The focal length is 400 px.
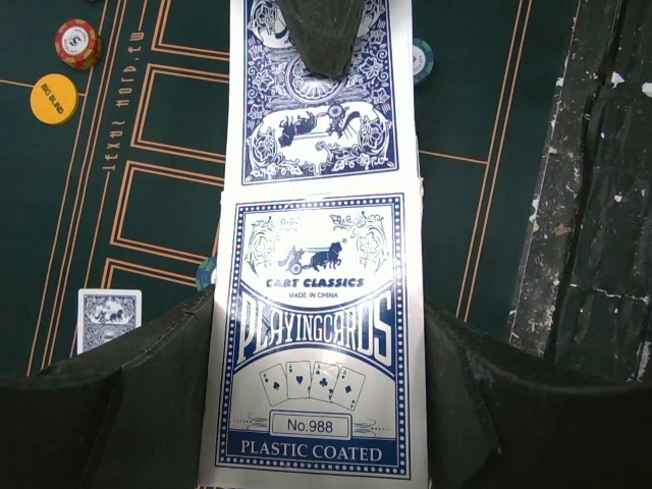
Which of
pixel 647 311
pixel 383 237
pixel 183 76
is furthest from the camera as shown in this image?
pixel 183 76

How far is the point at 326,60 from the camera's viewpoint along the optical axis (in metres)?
0.131

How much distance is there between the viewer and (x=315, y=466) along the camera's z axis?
0.106 meters

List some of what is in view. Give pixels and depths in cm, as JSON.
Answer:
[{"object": "card box", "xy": [316, 346], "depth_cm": 11.2}]

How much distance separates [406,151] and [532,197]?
0.817 ft

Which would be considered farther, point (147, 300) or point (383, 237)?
point (147, 300)

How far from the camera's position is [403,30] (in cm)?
13.2

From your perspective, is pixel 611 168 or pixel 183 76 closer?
pixel 611 168

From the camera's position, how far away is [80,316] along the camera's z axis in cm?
36.7

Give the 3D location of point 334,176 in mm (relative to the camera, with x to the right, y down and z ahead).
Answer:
(5, -22, 125)

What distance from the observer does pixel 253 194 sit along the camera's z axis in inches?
5.14

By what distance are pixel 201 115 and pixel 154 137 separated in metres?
0.048

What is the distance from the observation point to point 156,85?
364 millimetres

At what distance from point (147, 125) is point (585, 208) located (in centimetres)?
38.6

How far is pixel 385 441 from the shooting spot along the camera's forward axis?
6.6 centimetres

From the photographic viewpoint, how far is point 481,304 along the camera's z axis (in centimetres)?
32.5

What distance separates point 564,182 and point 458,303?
0.441ft

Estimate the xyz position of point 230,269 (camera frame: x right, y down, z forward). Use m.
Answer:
(-0.027, 0.007, 0.125)
